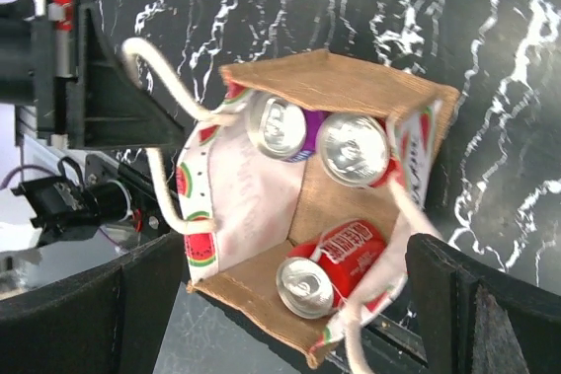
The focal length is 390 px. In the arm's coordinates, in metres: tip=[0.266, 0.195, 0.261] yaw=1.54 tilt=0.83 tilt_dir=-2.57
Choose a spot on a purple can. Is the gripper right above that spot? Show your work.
Purple can: pixel (281, 128)
Spot straight below the gripper: (412, 179)
Error right in the picture ≈ -0.096 m
Error up in the picture ≈ 0.033 m
Picture right, in the arm's axes = (cos(yaw), sin(yaw)) = (cos(1.54), sin(1.54)) = (0.031, 1.000)
Picture up, in the arm's axes = (-sin(yaw), cos(yaw)) = (-1.000, 0.031)
Move = error right × picture right + error up × picture up = -0.096 × (0.031, 1.000) + 0.033 × (-1.000, 0.031) = (-0.036, -0.095) m
Goal = tip + move = (0.266, 0.195) + (-0.036, -0.095) = (0.230, 0.100) m
Distance to move = √((-0.036)² + (-0.095)²) = 0.102 m
Lined up (within 0.02 m)? 0.102 ≥ 0.02, so no
